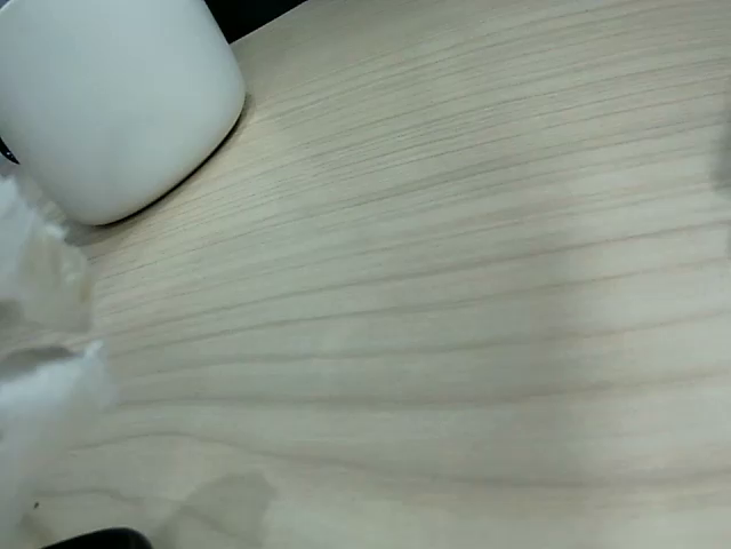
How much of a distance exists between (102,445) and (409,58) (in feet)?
0.44

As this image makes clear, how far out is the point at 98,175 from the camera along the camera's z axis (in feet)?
0.59

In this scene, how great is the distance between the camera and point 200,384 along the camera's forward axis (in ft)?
0.41

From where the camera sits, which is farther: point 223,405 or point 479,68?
point 479,68

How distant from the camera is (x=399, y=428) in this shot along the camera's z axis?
95 mm

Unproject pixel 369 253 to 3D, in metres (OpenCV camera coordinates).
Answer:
(-0.005, -0.007, 0.128)

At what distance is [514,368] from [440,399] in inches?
0.45

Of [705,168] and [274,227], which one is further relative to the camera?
[274,227]

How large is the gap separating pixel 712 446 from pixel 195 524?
7.8 cm

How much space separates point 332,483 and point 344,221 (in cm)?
6.2

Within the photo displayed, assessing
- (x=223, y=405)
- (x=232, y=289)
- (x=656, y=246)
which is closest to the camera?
(x=656, y=246)

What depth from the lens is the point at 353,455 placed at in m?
0.10

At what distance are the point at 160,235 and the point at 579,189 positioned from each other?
121mm

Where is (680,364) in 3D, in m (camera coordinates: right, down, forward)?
(0.036, 0.010, 0.080)

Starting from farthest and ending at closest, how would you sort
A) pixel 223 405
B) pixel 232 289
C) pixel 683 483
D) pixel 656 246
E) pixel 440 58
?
pixel 440 58
pixel 232 289
pixel 223 405
pixel 656 246
pixel 683 483

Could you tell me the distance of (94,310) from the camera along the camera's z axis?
171 millimetres

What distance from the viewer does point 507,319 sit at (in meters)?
0.10

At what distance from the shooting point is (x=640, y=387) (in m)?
0.08

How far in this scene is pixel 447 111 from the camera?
0.502 ft

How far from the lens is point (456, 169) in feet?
0.44

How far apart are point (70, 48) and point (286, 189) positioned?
2.83 inches

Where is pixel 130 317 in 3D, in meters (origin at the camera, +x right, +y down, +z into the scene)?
(-0.066, 0.007, 0.157)

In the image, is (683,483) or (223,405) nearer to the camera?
(683,483)
